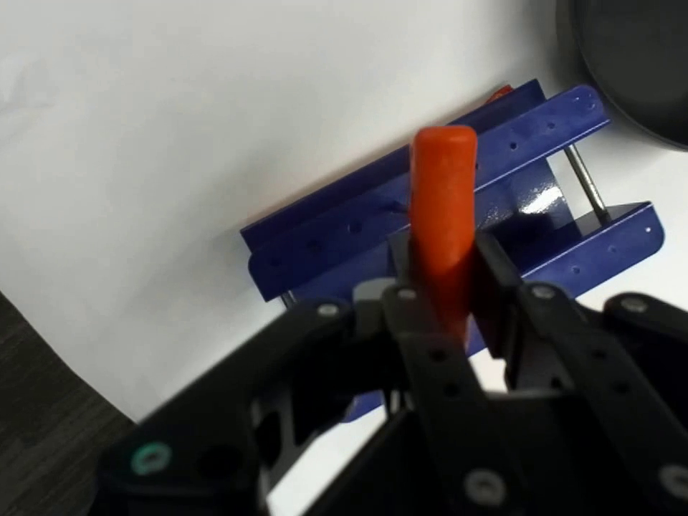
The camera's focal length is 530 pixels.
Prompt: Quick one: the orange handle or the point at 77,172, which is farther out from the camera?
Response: the point at 77,172

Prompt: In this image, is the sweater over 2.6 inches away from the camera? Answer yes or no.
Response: no sweater visible

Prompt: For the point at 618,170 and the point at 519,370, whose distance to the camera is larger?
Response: the point at 618,170

